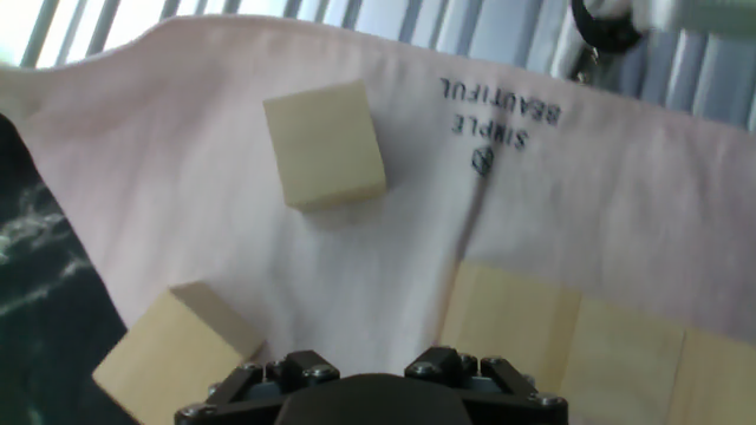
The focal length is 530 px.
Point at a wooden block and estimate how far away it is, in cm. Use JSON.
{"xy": [328, 161], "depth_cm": 29.7}
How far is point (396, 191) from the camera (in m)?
0.354
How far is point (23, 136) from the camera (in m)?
0.355
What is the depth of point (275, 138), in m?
0.298
